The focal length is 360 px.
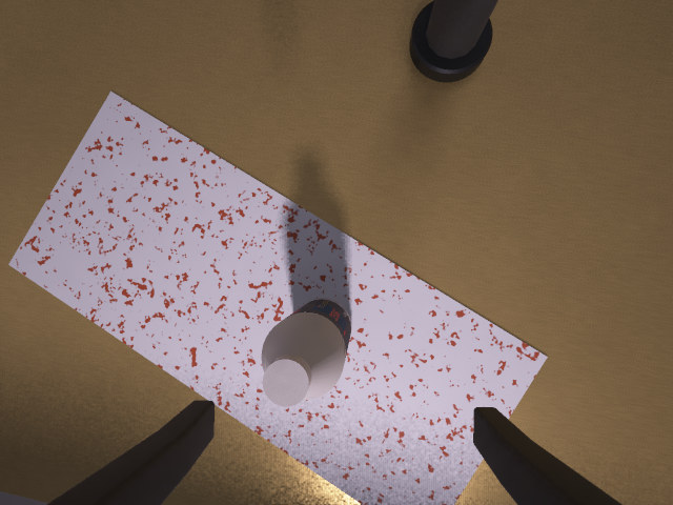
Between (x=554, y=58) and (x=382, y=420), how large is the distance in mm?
464

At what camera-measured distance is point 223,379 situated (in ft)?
1.45

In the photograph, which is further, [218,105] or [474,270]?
[218,105]

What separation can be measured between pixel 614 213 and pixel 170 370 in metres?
0.55

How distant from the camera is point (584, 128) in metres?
0.42

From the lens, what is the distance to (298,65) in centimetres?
44.7

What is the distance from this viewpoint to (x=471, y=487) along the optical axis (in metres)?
0.42

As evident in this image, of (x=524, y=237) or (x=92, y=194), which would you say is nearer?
(x=524, y=237)

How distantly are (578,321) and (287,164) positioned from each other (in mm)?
383

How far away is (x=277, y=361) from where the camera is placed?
0.764 feet

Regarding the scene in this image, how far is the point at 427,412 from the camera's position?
42.1 cm

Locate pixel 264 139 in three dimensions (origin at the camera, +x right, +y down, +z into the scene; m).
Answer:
(-0.088, -0.139, 0.448)

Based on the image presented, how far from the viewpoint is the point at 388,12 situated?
0.44m

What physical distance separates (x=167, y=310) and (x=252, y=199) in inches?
6.81

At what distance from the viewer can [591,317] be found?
1.350ft

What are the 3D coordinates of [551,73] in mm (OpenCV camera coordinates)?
(249, -207, 422)
